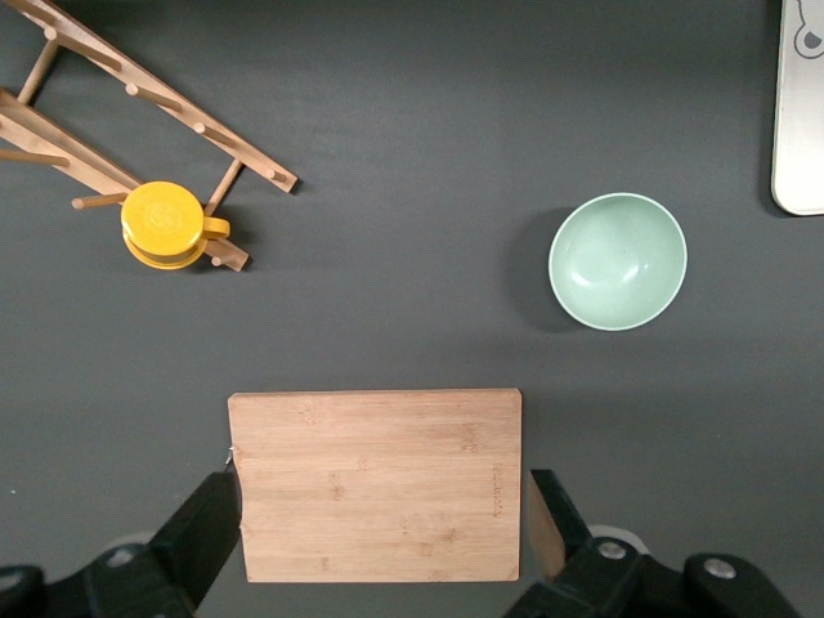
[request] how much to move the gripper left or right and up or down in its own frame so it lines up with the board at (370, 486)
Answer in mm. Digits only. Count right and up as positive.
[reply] [-43, -173]
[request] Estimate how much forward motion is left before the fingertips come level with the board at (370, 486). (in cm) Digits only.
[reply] 40.0
